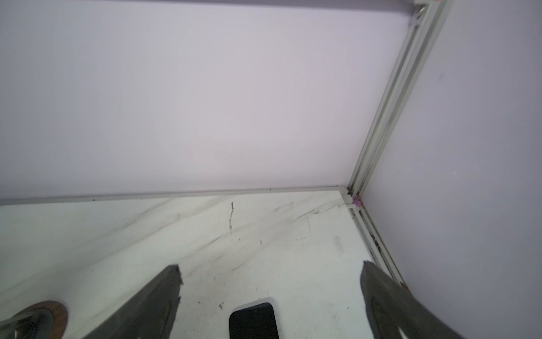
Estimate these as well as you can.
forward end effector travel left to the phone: 4 in.
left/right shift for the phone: 1 in left.
